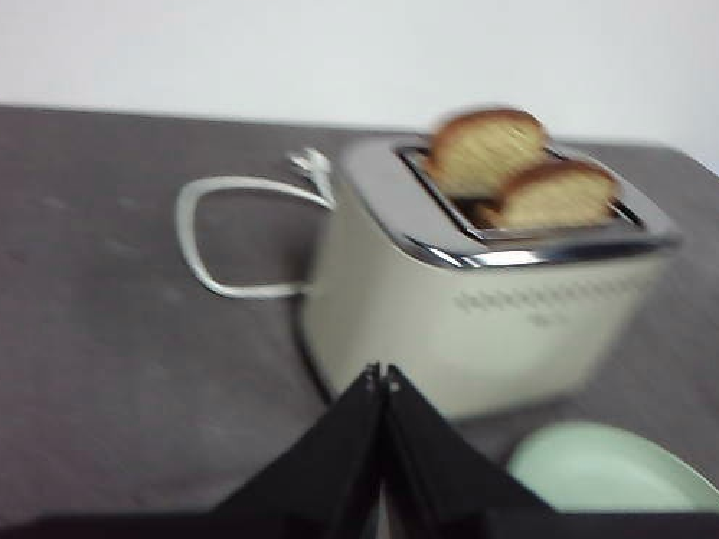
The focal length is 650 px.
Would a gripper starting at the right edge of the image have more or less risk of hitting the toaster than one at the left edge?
More.
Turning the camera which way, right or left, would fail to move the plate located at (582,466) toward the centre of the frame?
Left.
